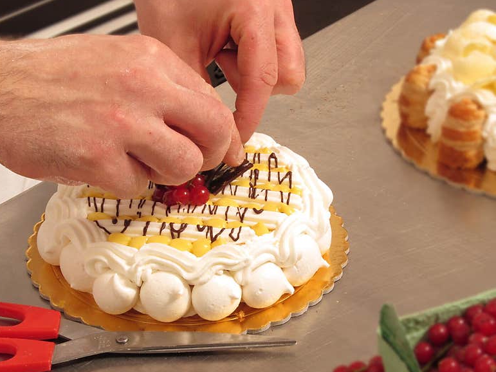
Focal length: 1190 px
depth of the scissors blade
Give it in centimeters. Return JSON.
Answer:
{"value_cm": 83.6}
Estimate the camera's range to the red currant bunch @ (x=183, y=192). Give it in centimeters. Return JSON.
Answer:
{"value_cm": 88.7}
Taking depth into account, what's the distance between the scissors blade @ (x=158, y=344) and the red currant bunch @ (x=183, y=192) in centimeters? Return JSON.
Answer:
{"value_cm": 11.9}
How far back is the pastry crust piece @ (x=462, y=135) relative to the cream cake @ (x=194, y=241), as seen by the camera in centimeters? Return JSON.
Answer:
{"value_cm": 14.3}
Tell me the distance between the camera and the scalloped gold cake board @ (x=227, y=325). Give it in centimeters. Return JSON.
Answer:
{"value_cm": 86.2}
Between the spot at (x=65, y=253) and the spot at (x=339, y=144), which is nearer the lens? Return JSON.
Answer:
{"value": "spot at (x=65, y=253)"}
Given the spot at (x=198, y=56) and the spot at (x=159, y=144), return the one closer to the camera. Return JSON.
Answer:
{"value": "spot at (x=159, y=144)"}
What's the spatial distance between the cream cake @ (x=194, y=241) and the scalloped gold cake board @ (x=227, y=325) in centimeters? Return JSON.
Answer:
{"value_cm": 6.5}
